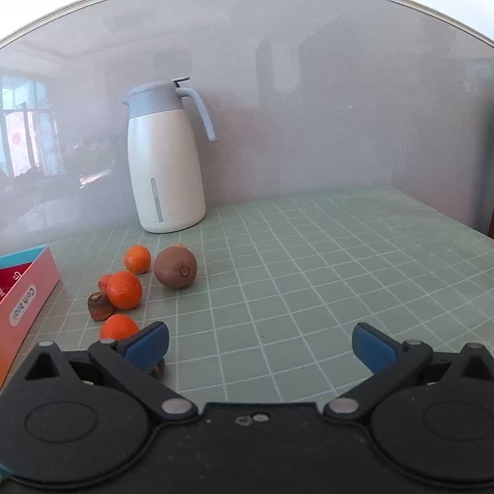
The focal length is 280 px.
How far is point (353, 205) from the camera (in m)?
0.518
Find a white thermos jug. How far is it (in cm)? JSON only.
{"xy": [164, 159], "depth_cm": 41.3}
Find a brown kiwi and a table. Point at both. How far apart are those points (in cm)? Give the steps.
Brown kiwi: pixel (175, 268), depth ≈ 29.1 cm
Table: pixel (325, 258), depth ≈ 35.0 cm
Gap in the image plane ≈ 17.2 cm
Depth gap = 35.0 − 29.1 = 5.9 cm
Distance = √(gap in the image plane² + depth gap²) = √(17.2² + 5.9²) = 18.2 cm
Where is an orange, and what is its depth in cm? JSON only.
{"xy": [117, 327], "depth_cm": 21.0}
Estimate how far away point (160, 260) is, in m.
0.303
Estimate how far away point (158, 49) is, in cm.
41.9
